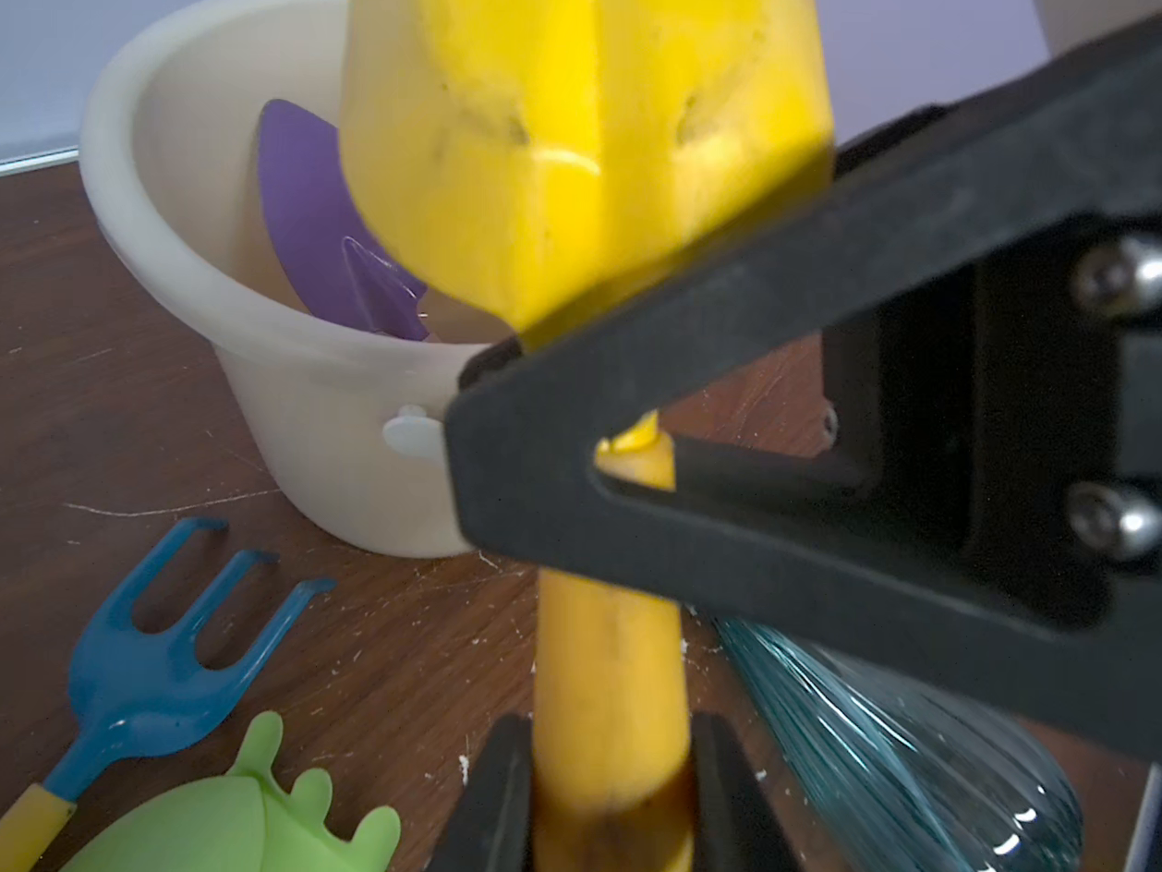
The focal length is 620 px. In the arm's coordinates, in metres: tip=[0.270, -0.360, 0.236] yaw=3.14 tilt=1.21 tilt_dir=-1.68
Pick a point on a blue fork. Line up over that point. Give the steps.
Blue fork: at (151, 675)
Going straight down, the gripper lands at: (605, 723)
Gap right in the picture ~ -0.135 m
Gap up in the picture ~ 0.055 m
Picture right, in the arm's axes = (cos(yaw), sin(yaw)) = (cos(3.14), sin(3.14)) = (-1.000, 0.002)
Picture up, in the arm's axes = (-sin(yaw), cos(yaw)) = (-0.002, -1.000)
Move = gap right * picture right + gap up * picture up = -0.135 * (-1.000, 0.002) + 0.055 * (-0.002, -1.000) = (0.135, -0.055) m
Target = tip + move = (0.270, -0.360) + (0.135, -0.055) = (0.405, -0.415) m
Distance to move = sqrt(0.135**2 + (-0.055)**2) = 0.146 m
Lined up to begin with (within 0.02 m)? 0.146 >= 0.02, so no
